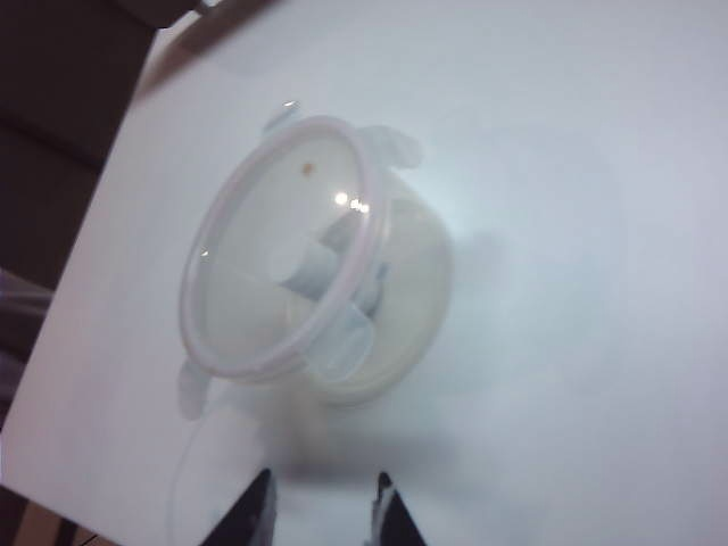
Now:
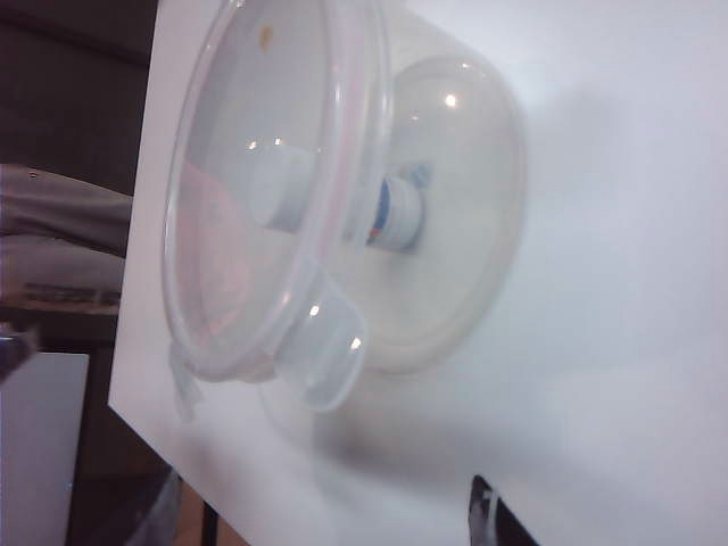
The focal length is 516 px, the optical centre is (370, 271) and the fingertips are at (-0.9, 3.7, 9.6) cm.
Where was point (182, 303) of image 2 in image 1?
[200, 326]
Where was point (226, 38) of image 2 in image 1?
[263, 161]
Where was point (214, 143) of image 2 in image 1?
[235, 227]
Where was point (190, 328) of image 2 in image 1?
[208, 345]
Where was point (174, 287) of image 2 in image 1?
[190, 313]
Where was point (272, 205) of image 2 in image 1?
[290, 269]
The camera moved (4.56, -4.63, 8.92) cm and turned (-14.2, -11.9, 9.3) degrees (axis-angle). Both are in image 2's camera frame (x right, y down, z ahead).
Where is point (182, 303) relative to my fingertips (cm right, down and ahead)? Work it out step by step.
In image 1: (200, 326)
Lens distortion: small
Without the rotation = (200, 326) rotated by (14.2, 11.9, -9.3) degrees = (313, 215)
Shift in x = 313 − 182 = 131 px
Pixels from centre = 313 − 370 = -57 px
Depth = (focal length × move right − pixels from centre × move ahead) ÷ shift = (516 × 4.56 − (-57) × 8.92) ÷ 131 = (2352.96 − (-508.44)) ÷ 131 = 2861.4 ÷ 131 = 21.8 cm
Right of the camera = (x − centre x) × depth ÷ focal length = (182 − 370) × 21.8 ÷ 516 = -7.9 cm
Down from the camera = (y − centre y) × depth ÷ focal length = (303 − 271) × 21.8 ÷ 516 = 1.4 cm
From the fingertips = (right, down, depth) − fingertips = (-7.9, 1.4, 21.8) − (-0.9, 3.7, 9.6) = (-7.0, -2.3, 12.2) cm
If I closed now, would that point be between the fingertips? no
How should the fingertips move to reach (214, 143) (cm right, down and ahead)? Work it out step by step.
In image 1: (235, 227)
Lens distortion: small
Without the rotation = (235, 227) rotated by (14.2, 11.9, -9.3) degrees = (326, 111)
Shift in x = 326 − 214 = 112 px
Pixels from centre = 326 − 370 = -44 px
Depth = (focal length × move right − pixels from centre × move ahead) ÷ shift = (516 × 4.56 − (-44) × 8.92) ÷ 112 = (2352.96 − (-392.48)) ÷ 112 = 2745.44 ÷ 112 = 24.5 cm
Right of the camera = (x − centre x) × depth ÷ focal length = (214 − 370) × 24.5 ÷ 516 = -7.4 cm
Down from the camera = (y − centre y) × depth ÷ focal length = (143 − 271) × 24.5 ÷ 516 = -6.1 cm
From the fingertips = (right, down, depth) − fingertips = (-7.4, -6.1, 24.5) − (-0.9, 3.7, 9.6) = (-6.5, -9.8, 14.9) cm
If I closed now, would that point be between the fingertips? no
